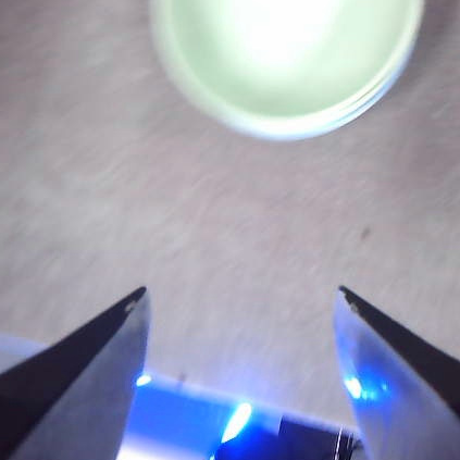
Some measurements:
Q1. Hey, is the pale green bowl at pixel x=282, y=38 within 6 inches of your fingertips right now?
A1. no

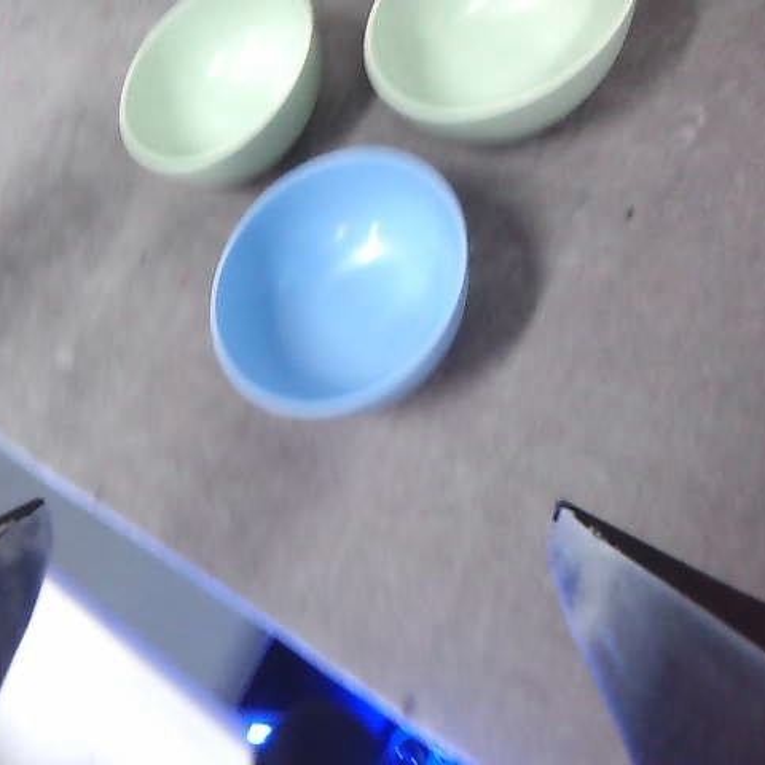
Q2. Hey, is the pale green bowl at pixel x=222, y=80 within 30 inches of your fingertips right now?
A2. yes

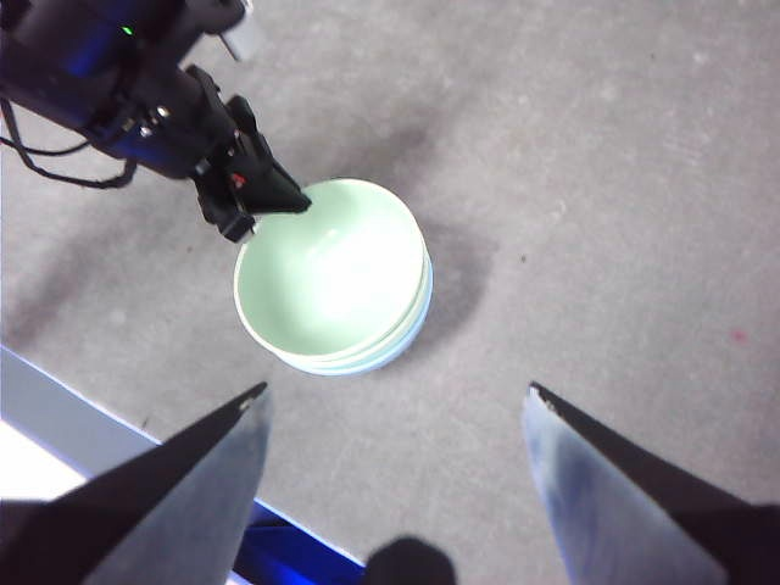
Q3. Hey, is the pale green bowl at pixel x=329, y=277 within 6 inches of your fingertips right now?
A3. no

